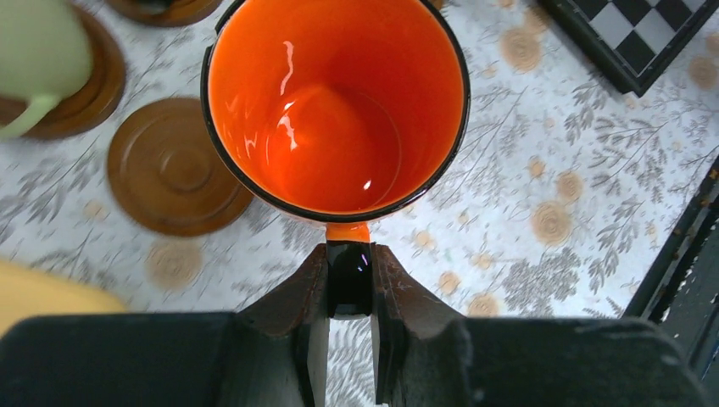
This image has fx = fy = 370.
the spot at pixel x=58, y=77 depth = 23.8cm
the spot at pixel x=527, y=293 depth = 32.5cm
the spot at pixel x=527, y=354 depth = 3.1cm
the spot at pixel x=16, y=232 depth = 25.8cm
